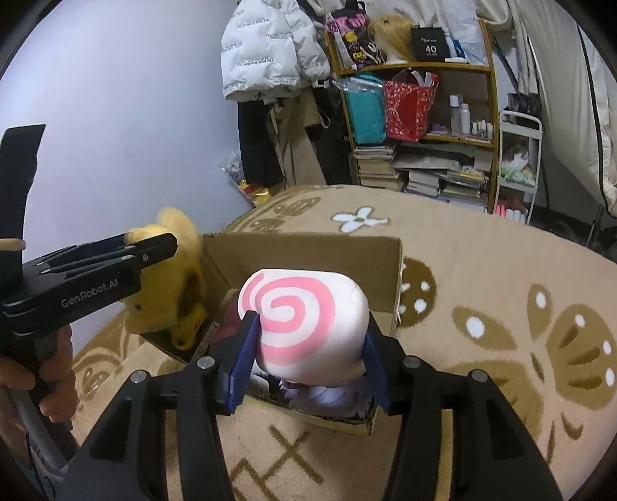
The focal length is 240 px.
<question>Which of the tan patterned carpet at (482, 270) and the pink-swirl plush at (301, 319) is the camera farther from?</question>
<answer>The tan patterned carpet is further away.</answer>
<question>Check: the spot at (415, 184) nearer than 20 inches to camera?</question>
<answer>no</answer>
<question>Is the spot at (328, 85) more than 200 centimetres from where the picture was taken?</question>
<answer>no</answer>
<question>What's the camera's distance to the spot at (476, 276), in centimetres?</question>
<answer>The depth is 26.3 centimetres.</answer>
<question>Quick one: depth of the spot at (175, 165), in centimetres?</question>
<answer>Maybe 100.6 centimetres.</answer>
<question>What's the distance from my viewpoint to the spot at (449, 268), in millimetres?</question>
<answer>Somewhere near 286 millimetres.</answer>
